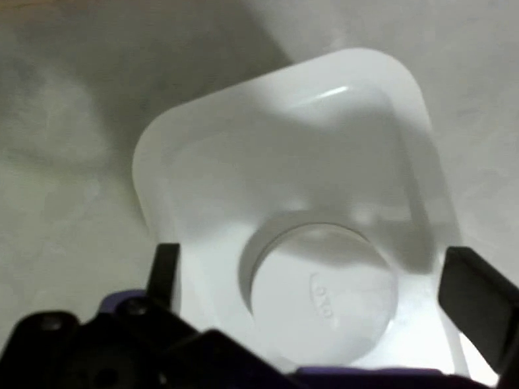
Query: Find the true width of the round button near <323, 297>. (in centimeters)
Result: 5.1 cm
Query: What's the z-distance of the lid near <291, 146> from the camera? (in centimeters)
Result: 17.2 cm
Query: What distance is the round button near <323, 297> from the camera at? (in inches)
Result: 6.9 in
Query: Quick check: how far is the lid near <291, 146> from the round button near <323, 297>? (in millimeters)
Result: 56 mm
